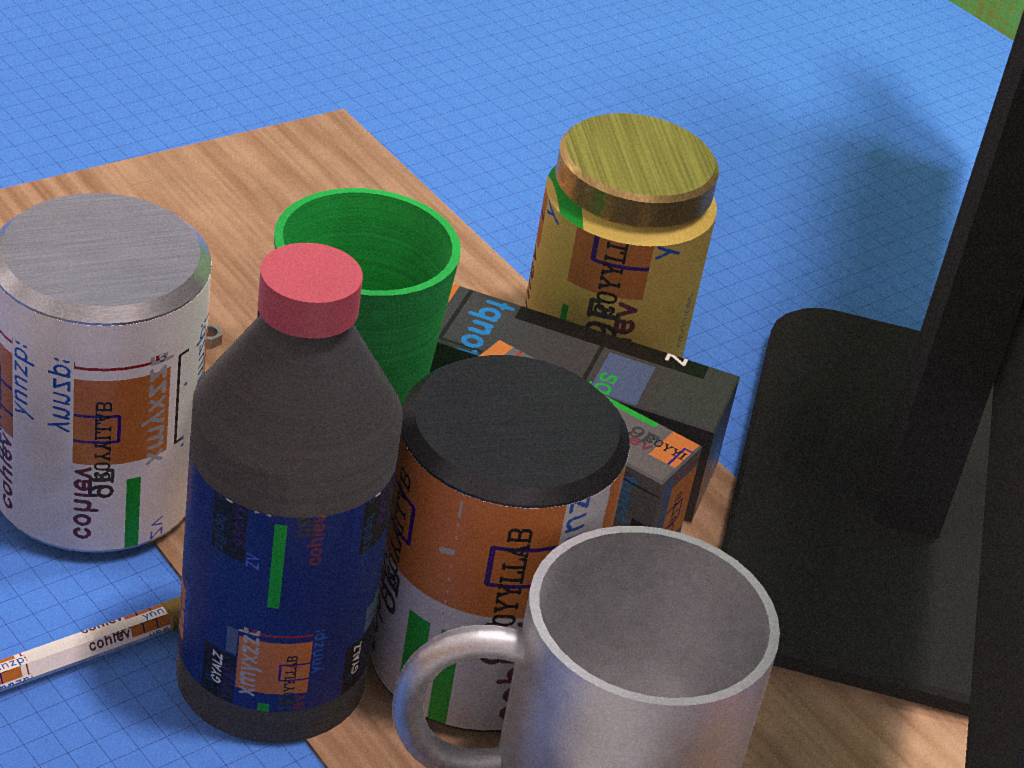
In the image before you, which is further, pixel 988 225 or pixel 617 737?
pixel 988 225

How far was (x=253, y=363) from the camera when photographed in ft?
2.079

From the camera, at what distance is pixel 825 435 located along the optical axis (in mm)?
860

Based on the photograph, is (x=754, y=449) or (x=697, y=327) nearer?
(x=754, y=449)

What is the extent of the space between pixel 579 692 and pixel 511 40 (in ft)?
1.805

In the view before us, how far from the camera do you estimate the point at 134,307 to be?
2.296ft

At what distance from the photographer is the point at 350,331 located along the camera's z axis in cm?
63.8

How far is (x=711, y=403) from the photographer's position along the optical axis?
2.644 feet

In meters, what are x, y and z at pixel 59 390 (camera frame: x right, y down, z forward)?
(-0.151, 0.002, 0.713)

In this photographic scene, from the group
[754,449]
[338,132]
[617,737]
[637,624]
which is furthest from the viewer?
[338,132]

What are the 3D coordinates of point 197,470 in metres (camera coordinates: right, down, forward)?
(-0.096, 0.026, 0.654)

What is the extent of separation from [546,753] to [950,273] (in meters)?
0.245

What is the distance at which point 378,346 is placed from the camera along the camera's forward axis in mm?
741

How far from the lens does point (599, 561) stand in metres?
0.676

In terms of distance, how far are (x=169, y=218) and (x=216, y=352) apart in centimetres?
13.1

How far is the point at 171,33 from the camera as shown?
1.060m

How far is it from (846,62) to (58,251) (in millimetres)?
547
